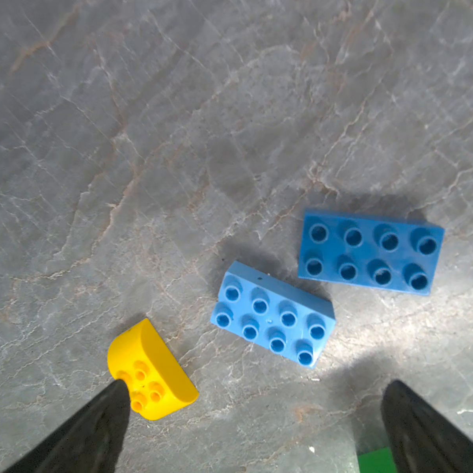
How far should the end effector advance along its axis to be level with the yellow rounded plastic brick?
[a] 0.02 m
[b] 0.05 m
[b]
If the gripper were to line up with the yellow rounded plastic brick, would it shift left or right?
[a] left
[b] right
[a]
